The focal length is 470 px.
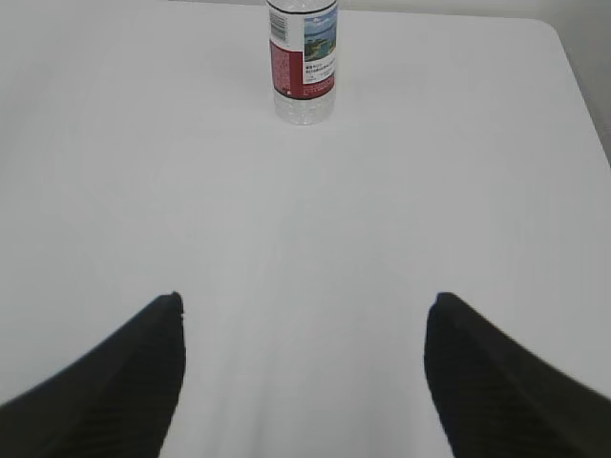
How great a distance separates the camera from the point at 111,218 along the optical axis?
0.41 meters

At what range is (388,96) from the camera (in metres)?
0.51

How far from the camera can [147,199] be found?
42.3cm

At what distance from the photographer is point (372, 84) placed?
1.723 feet

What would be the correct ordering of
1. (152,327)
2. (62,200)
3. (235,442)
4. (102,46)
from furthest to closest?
(102,46)
(62,200)
(235,442)
(152,327)

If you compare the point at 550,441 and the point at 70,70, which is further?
the point at 70,70

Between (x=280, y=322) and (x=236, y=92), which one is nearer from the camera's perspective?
(x=280, y=322)

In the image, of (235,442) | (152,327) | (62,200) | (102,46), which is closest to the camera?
(152,327)

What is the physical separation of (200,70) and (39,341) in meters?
0.33

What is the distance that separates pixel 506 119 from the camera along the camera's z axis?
1.608ft

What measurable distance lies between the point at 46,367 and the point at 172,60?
1.184 feet

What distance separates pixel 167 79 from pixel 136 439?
1.628 feet

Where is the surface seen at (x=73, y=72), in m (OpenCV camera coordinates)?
(-0.265, -0.157, 0.534)

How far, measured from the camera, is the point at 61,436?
0.06 metres

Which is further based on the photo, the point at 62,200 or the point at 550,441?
the point at 62,200

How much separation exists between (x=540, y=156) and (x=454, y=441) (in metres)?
0.42

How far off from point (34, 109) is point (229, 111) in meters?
0.20

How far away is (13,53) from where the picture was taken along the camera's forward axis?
0.56 m

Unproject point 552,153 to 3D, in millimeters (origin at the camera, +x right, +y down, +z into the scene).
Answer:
(239, -57, 461)

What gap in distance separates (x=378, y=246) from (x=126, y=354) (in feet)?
1.05

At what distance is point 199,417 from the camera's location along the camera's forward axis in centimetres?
31.0

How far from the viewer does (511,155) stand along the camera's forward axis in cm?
45.9

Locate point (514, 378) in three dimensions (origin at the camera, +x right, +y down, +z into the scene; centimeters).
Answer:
(3.5, 2.8, 7.9)
